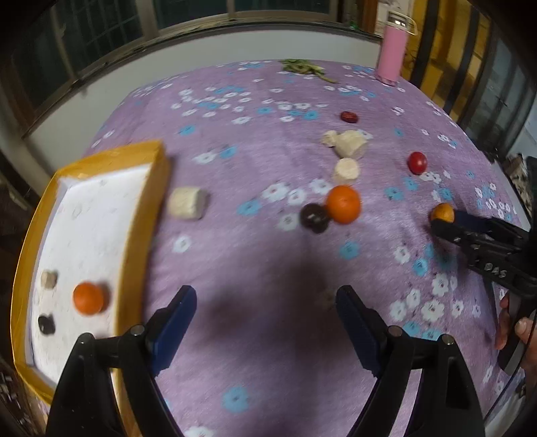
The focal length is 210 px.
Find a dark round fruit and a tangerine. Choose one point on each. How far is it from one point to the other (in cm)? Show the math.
Dark round fruit: pixel (314, 216), depth ≈ 16.9 cm
Tangerine: pixel (344, 205), depth ≈ 16.5 cm
Difference in the image plane ≈ 2.7 cm
Depth difference = 16.9 − 16.5 = 0.4 cm
Distance = √(difference in the image plane² + depth difference²) = √(2.7² + 0.4²) = 2.7 cm
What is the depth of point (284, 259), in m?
0.170
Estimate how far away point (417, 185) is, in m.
0.205
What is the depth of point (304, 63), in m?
0.379
